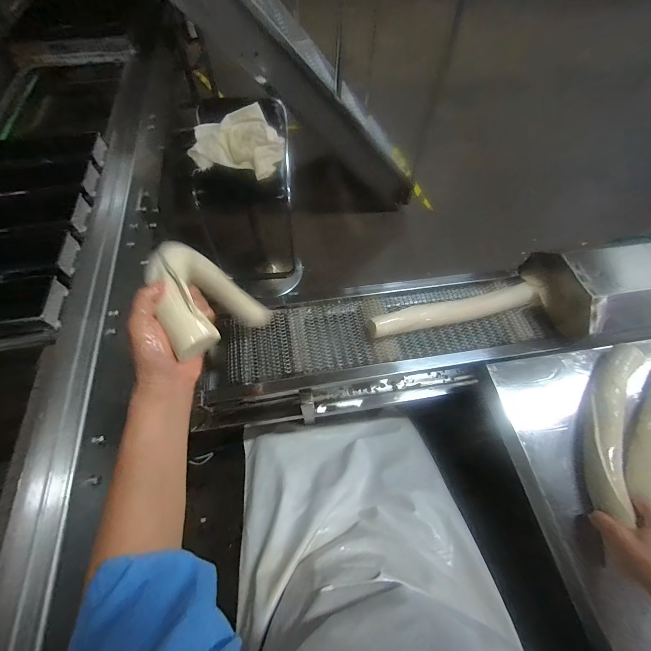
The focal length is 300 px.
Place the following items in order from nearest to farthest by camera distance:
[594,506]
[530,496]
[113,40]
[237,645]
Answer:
[237,645]
[594,506]
[530,496]
[113,40]

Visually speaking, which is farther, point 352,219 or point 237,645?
point 352,219

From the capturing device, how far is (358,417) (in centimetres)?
76.0

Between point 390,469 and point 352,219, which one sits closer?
point 390,469

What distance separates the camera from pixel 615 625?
39.0 cm

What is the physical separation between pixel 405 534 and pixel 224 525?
923 mm

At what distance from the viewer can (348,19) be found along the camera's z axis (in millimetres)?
1787

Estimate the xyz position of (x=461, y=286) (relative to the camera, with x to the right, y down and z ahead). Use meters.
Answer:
(0.307, -0.087, 0.683)

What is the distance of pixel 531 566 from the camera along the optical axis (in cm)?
48.9

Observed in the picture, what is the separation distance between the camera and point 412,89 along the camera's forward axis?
184.9 centimetres

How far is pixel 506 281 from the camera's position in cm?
69.4

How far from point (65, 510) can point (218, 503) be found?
849 millimetres

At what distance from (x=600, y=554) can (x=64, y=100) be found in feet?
5.793

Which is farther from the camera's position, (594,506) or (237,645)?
(594,506)

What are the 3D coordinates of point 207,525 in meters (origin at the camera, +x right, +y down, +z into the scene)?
(-0.439, 0.744, 1.125)

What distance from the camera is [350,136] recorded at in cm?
144.7

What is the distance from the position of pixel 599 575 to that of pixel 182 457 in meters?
0.575

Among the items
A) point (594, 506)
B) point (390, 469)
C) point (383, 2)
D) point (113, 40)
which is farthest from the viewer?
point (383, 2)

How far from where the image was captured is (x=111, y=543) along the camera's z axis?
287 mm

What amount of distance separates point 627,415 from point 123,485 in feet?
2.366

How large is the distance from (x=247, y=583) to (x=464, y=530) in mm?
374

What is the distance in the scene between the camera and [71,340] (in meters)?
0.529

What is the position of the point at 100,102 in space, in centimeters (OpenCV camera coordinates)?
(-78.3, -77.7, 105.4)
